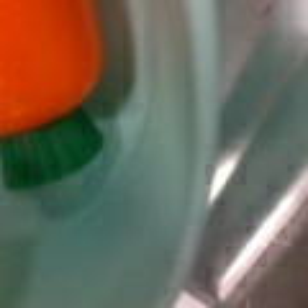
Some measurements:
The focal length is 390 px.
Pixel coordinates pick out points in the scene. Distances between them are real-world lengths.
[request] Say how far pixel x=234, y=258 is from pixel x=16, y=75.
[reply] 2.4 in
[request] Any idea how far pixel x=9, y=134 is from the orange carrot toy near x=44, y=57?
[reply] 0.6 in
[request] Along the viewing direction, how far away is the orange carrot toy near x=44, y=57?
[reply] 2.1 in
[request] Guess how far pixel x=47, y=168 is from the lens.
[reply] 2.5 in
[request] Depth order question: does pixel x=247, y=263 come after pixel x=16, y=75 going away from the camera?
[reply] yes
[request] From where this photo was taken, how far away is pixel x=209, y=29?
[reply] 1.2 in
